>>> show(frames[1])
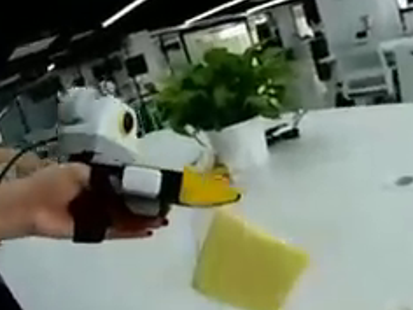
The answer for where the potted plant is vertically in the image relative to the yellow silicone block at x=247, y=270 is up.
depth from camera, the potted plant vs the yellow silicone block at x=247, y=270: farther
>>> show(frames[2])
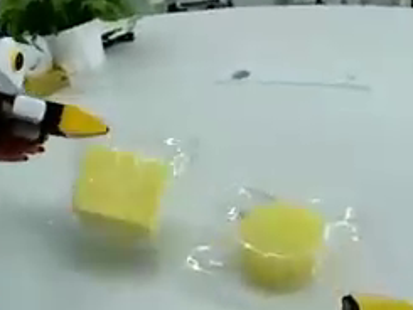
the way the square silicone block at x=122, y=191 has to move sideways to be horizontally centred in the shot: right.
